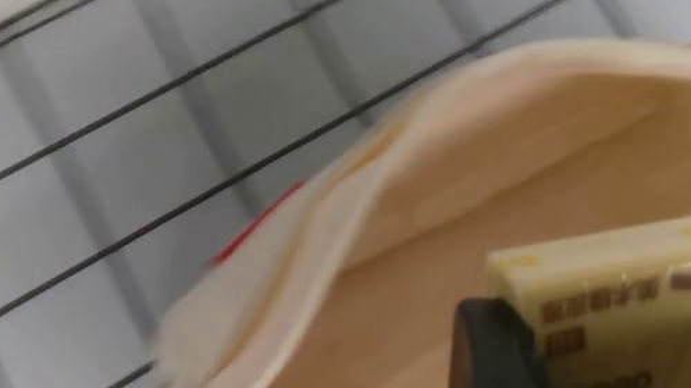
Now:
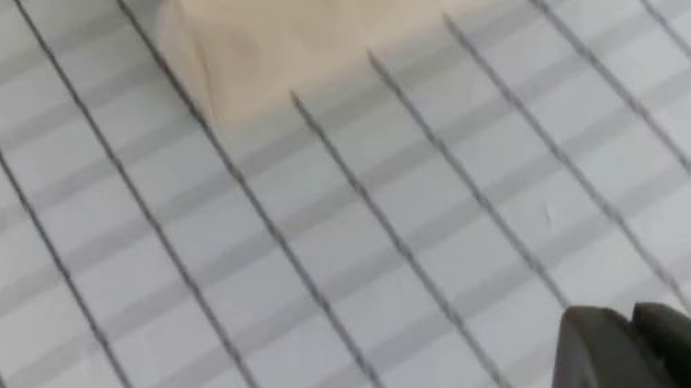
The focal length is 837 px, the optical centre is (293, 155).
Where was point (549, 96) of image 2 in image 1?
out of view
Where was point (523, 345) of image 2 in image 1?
out of view
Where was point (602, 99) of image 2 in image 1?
out of view
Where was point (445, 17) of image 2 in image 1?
hidden
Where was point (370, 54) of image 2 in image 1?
hidden
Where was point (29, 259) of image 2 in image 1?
out of view
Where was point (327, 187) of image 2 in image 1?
out of view
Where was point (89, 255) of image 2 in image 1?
out of view
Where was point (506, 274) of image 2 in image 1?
out of view
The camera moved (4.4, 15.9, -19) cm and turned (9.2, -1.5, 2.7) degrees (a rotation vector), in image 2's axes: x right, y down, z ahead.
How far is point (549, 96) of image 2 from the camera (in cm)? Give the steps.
Match in image 1: out of view, so can't triangulate
Depth ≈ 46.1 cm
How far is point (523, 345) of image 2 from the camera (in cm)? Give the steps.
Match in image 1: out of view, so can't triangulate
Depth ≈ 40.3 cm
